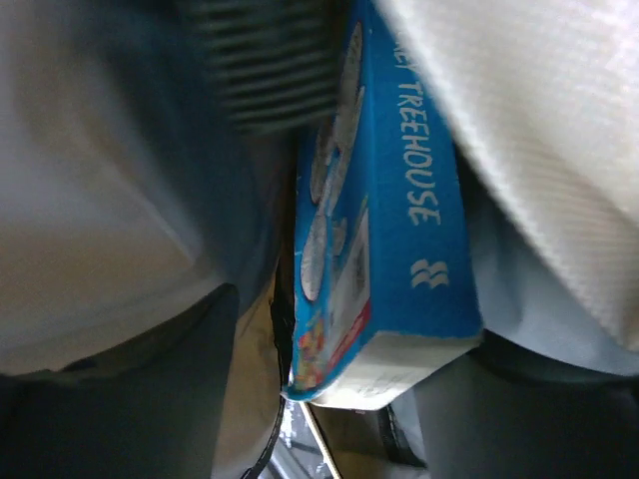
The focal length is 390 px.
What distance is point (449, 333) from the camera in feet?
0.247
